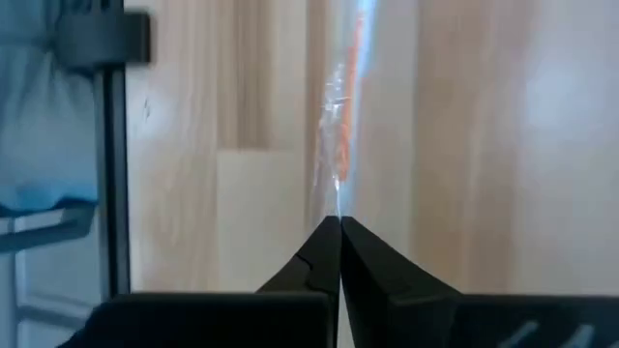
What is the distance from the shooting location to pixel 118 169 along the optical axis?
16.5cm

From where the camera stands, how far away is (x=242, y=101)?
143 millimetres

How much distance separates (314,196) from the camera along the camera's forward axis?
0.14 m

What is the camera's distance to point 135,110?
16.1cm

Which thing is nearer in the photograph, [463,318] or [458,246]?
[463,318]

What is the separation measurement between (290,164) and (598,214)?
0.11 meters

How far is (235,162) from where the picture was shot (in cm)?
14.6

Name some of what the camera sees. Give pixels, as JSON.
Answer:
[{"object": "clear-wrapped orange toothbrush", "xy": [343, 126]}]

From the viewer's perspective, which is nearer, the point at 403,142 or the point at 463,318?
the point at 463,318

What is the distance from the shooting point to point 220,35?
5.69 inches

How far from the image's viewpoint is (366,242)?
0.08 meters

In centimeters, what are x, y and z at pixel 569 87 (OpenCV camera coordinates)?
(8.9, -3.0, 10.7)

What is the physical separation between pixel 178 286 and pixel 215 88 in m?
0.10

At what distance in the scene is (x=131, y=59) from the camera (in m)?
0.15

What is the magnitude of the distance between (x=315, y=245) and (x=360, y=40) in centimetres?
8.8

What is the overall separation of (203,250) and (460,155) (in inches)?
4.83

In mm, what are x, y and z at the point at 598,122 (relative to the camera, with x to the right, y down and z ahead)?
(97, -18, 105)
